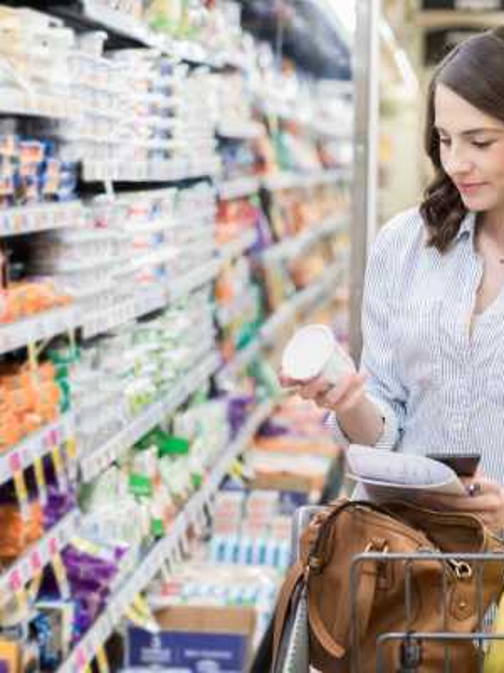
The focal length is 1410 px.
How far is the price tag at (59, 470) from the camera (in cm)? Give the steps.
Opposite edges: (56, 446), (63, 489)
Real size ≈ 9.8 cm
Size in the image = √((63 − 56)² + (489 − 446)²) = 44 px
Distance from the camera = focal length × real size ÷ size in the image = 1410 × 9.8 ÷ 44 = 314.0 cm
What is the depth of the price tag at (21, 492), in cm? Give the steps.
Opposite edges: (17, 471), (26, 519)
Real size ≈ 10.1 cm
Size in the image = √((26 − 17)² + (519 − 471)²) = 49 px
Distance from the camera = focal length × real size ÷ size in the image = 1410 × 10.1 ÷ 49 = 290.6 cm
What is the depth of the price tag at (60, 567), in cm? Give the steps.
Opposite edges: (62, 545), (66, 599)
Real size ≈ 12.4 cm
Size in the image = √((66 − 62)² + (599 − 545)²) = 54 px
Distance from the camera = focal length × real size ÷ size in the image = 1410 × 12.4 ÷ 54 = 323.8 cm
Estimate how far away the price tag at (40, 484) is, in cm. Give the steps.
Opposite edges: (38, 459), (43, 505)
Real size ≈ 10.0 cm
Size in the image = √((43 − 38)² + (505 − 459)²) = 46 px
Distance from the camera = focal length × real size ÷ size in the image = 1410 × 10.0 ÷ 46 = 306.5 cm
